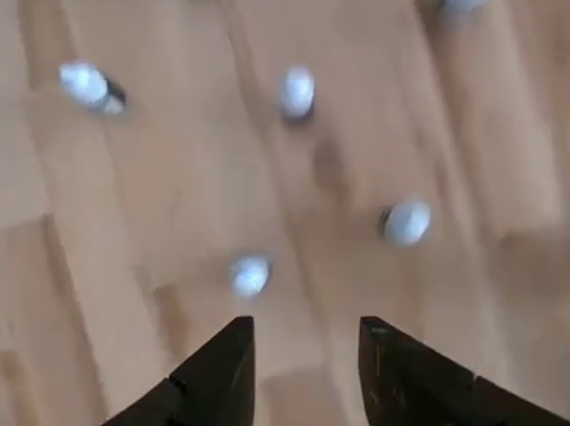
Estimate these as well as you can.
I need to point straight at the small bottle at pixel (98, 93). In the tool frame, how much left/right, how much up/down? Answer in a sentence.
To center the small bottle at pixel (98, 93) on the tool axis, the gripper moves 93 mm to the left and 46 mm up.
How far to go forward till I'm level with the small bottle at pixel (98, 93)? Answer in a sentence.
The fingertips would draw level with the small bottle at pixel (98, 93) after a forward move of 150 mm.
